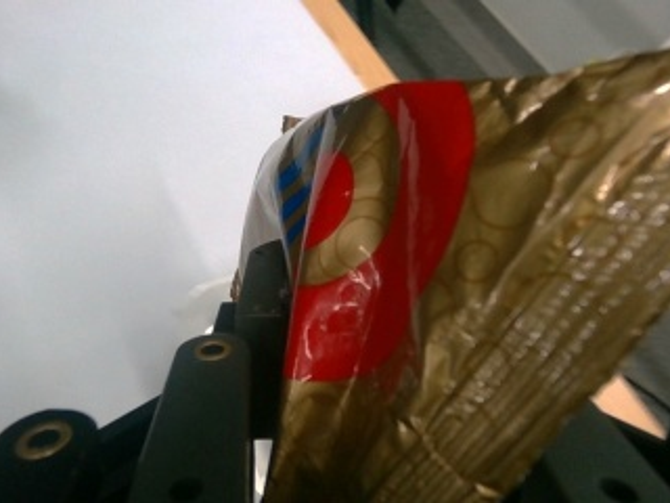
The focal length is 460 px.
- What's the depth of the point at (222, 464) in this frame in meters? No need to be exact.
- 0.06 meters, roughly.
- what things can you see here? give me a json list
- ["shiny wrapped packet", "black gripper", "white table", "floor"]
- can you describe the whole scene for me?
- a black gripper is close up against a shiny gold packet with red and blue markings. behind it there's a white tabletop with a wood-coloured edge, and a greyish floor shows past the edge.
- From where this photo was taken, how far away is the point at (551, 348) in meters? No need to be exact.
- Approximately 0.06 meters.
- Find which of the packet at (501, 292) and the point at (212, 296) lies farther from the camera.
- The point at (212, 296) sits farther back.
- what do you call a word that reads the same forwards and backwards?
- it's called a palindrome, like 'level'.
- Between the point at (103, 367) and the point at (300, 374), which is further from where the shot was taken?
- Probably the point at (103, 367).
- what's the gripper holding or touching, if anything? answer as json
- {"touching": "shiny gold packet with red and blue markings"}
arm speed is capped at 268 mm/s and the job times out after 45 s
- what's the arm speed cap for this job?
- 268 mm/s
